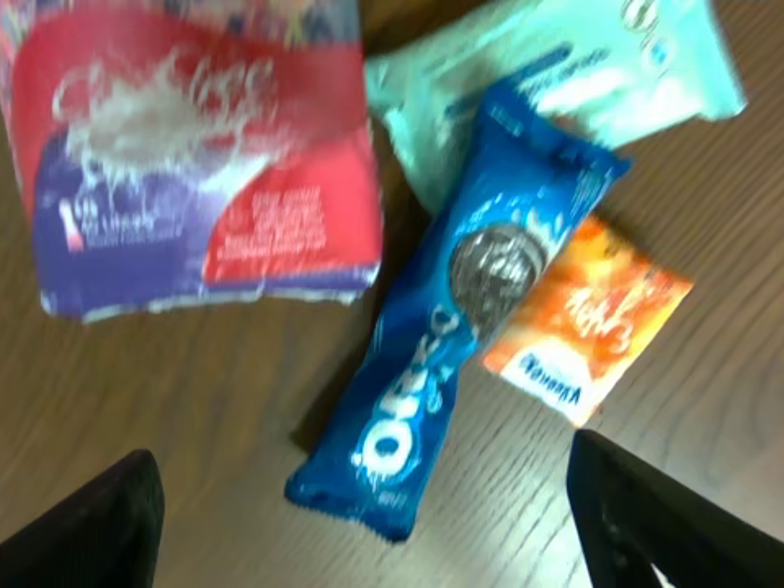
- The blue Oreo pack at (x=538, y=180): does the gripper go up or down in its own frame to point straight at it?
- In the tool frame, pointing straight at the blue Oreo pack at (x=538, y=180) requires the gripper to move up.
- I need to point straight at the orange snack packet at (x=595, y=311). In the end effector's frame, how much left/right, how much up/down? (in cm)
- It's 9.7 cm to the right and 2.3 cm down.
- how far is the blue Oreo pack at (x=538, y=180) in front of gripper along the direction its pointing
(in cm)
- Still 12.4 cm.
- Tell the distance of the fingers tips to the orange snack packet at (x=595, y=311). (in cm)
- Distance is 15.4 cm.
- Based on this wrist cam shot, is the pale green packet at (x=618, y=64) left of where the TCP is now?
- no
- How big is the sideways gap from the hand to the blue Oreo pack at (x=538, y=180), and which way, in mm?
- Looks like 69 mm to the right.
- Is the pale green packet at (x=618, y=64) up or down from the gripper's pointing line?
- In the end effector's frame, pointing straight at the pale green packet at (x=618, y=64) requires the gripper to move up.
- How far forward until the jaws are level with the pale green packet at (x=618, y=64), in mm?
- Looks like 135 mm.
